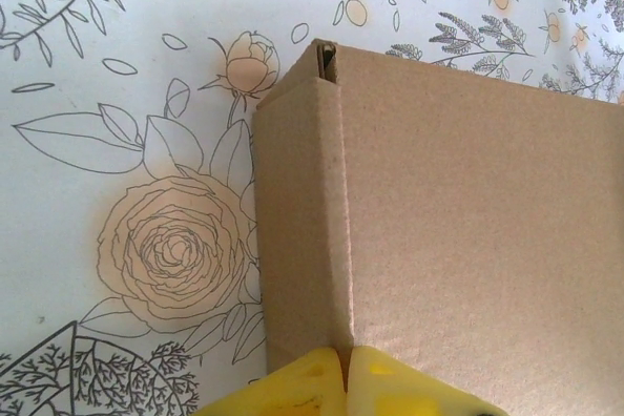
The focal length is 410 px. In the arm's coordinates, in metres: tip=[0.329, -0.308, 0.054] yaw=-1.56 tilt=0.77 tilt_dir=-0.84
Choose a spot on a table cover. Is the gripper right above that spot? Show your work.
Table cover: at (126, 105)
Going straight down, the gripper lands at: (294, 347)
Offset right in the image ≈ -0.040 m
Offset up in the image ≈ 0.064 m
Image right, in the arm's axes = (cos(yaw), sin(yaw)) = (cos(-1.56), sin(-1.56)) = (0.011, -1.000)
Image up, in the arm's axes = (-sin(yaw), cos(yaw)) = (1.000, 0.011)
Move = offset right × image right + offset up × image up = -0.040 × (0.011, -1.000) + 0.064 × (1.000, 0.011) = (0.064, 0.041) m
Target = tip + move = (0.329, -0.308) + (0.064, 0.041) = (0.393, -0.267) m
Length of the move = √(0.064² + 0.041²) = 0.076 m
Lined up (within 0.02 m)? 0.076 ≥ 0.02, so no
